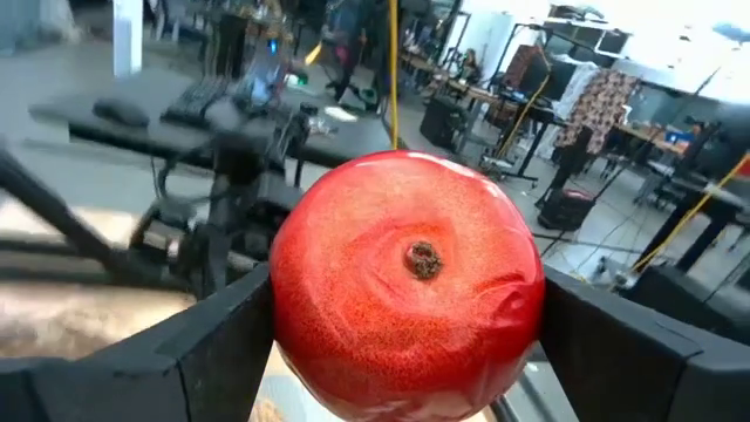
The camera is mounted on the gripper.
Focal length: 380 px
To face the red produce head-on, the arm should shift in its camera frame up.
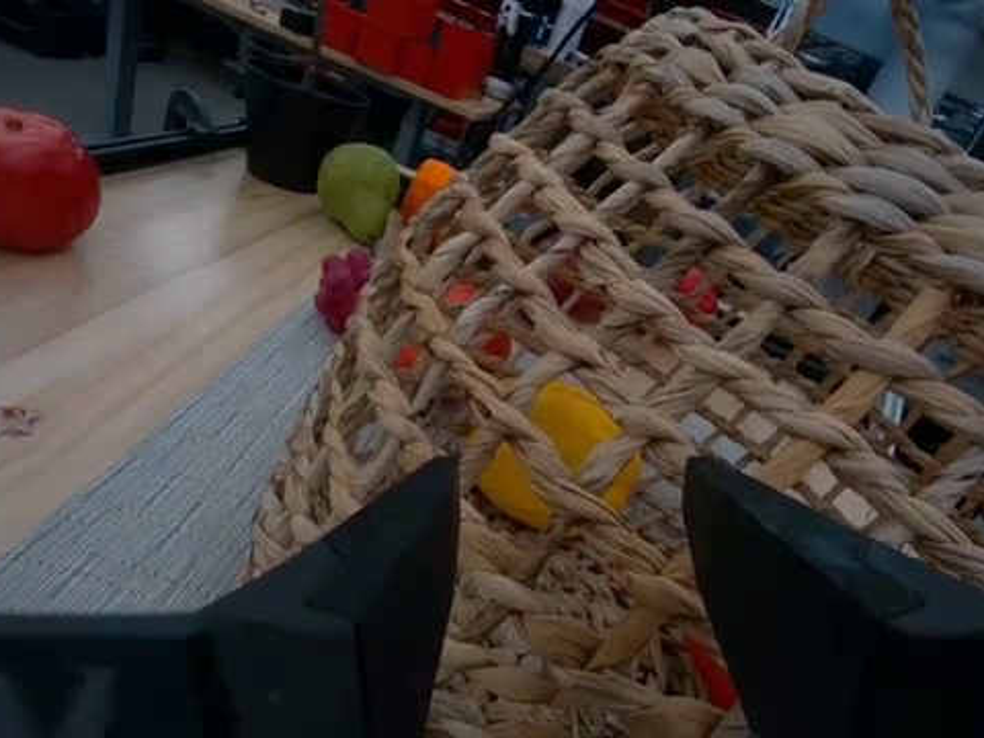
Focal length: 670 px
To face the red fruit at column 15, row 165 head-on, the arm should shift in its camera frame up.
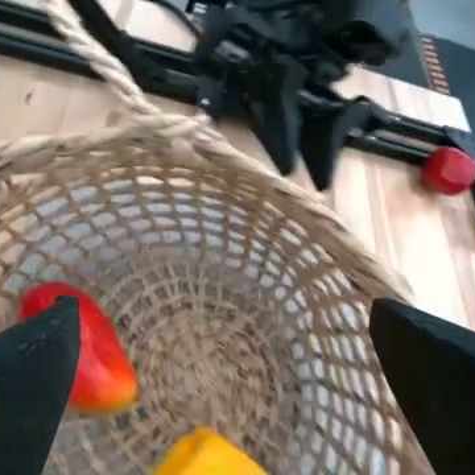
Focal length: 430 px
To face the yellow pepper head-on, the arm should shift in its camera frame down.
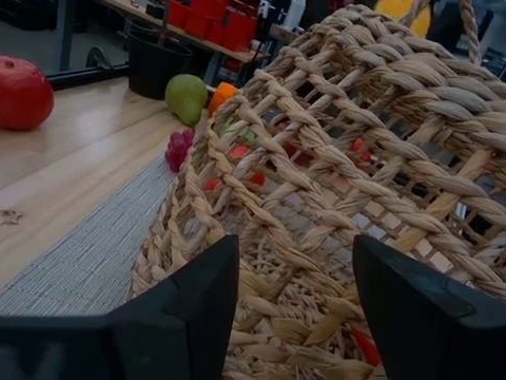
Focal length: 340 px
To face the red fruit at column 10, row 88 head-on, the arm should shift in its camera frame up.
